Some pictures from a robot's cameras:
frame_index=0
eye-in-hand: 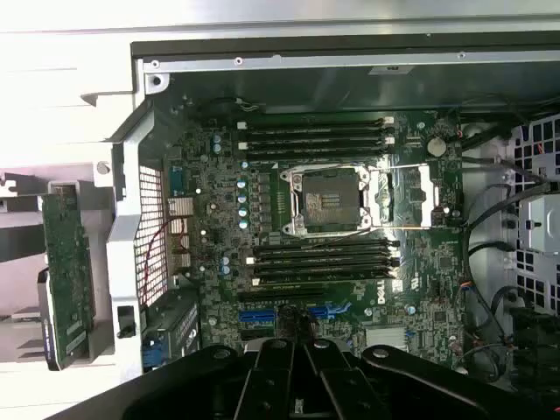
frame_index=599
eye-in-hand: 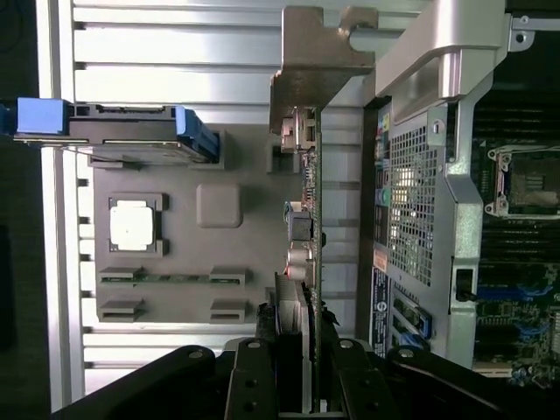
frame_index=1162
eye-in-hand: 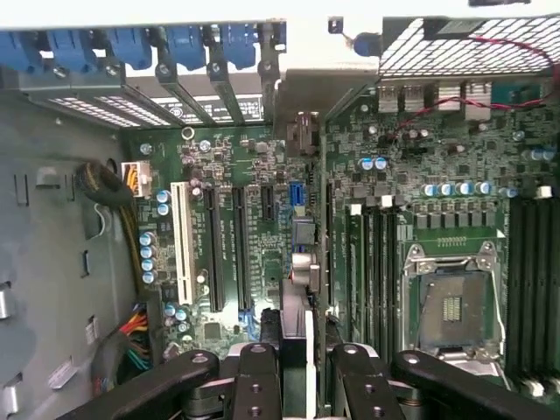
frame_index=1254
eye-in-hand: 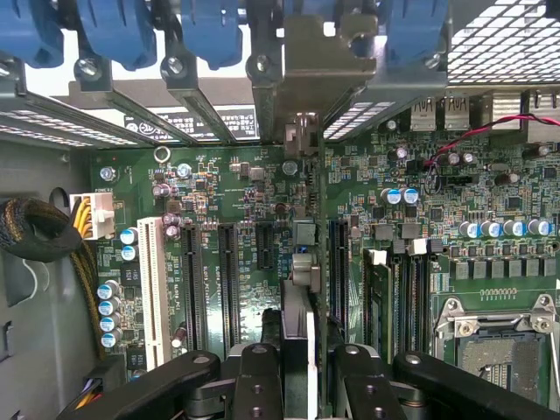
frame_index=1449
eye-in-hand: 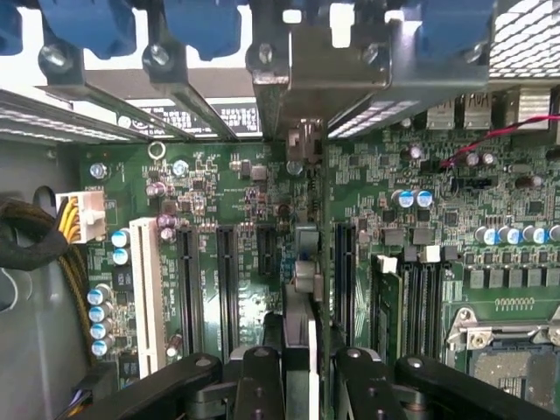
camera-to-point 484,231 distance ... 17.6cm.
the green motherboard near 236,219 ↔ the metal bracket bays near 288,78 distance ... 11.6cm.
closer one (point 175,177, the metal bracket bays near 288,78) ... The metal bracket bays near 288,78.
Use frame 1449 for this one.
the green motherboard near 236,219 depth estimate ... 17.9cm.
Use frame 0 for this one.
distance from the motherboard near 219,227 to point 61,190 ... 15.0cm.
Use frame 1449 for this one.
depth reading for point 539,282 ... 18.0cm.
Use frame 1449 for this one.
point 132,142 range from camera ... 16.9cm.
